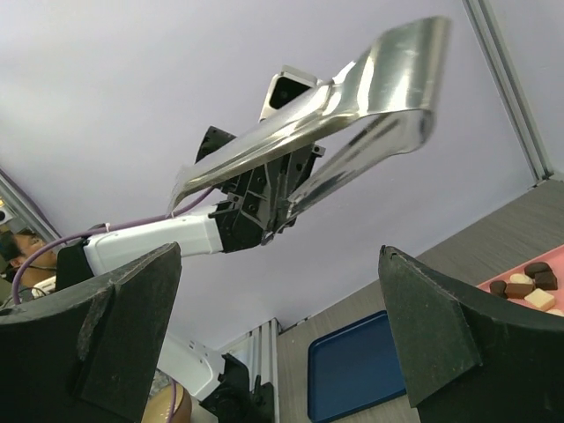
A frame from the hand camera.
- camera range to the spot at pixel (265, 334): 0.840 metres
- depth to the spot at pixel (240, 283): 0.849 metres
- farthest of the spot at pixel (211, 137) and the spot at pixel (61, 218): the spot at pixel (61, 218)
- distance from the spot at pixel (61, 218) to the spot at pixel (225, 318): 0.451 metres
